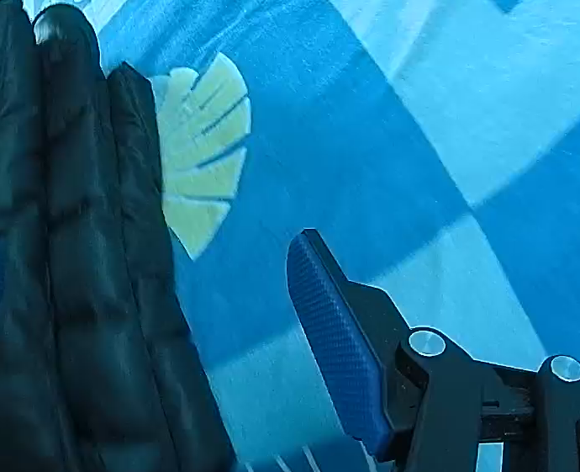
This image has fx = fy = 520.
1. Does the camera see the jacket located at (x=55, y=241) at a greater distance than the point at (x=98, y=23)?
no
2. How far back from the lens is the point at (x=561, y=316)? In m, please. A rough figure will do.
Maybe 0.12 m.
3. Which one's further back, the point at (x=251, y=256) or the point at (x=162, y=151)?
The point at (x=162, y=151) is further.
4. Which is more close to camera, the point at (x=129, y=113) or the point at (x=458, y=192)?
The point at (x=458, y=192).
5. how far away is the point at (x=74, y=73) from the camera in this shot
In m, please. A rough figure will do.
Maybe 0.19 m.
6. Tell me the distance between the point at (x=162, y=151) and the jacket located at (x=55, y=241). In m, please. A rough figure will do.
Roughly 0.09 m.
